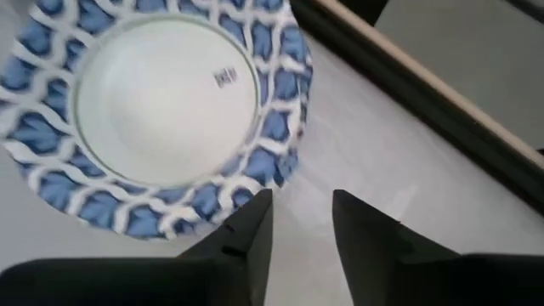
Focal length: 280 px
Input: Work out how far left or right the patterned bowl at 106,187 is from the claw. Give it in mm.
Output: Left: 102 mm.
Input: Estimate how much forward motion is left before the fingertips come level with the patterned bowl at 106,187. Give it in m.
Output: 0.037 m.
